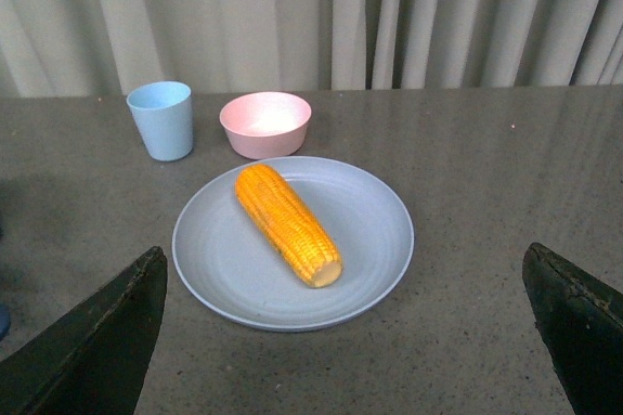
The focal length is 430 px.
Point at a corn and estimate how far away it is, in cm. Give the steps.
Pixel: (268, 197)
Edge pixels: (269, 241), (308, 209)
Apparent span = √((308 - 269)² + (241 - 209)²) = 50 px
Real span ≈ 4.6 cm
Depth = focal length · real span / apparent span = 430 · 4.6 / 50 = 39.6 cm
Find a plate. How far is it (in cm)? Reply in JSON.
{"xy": [232, 269], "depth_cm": 39.4}
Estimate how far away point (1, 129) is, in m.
0.626
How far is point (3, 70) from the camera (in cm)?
71.5
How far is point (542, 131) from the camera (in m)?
0.607
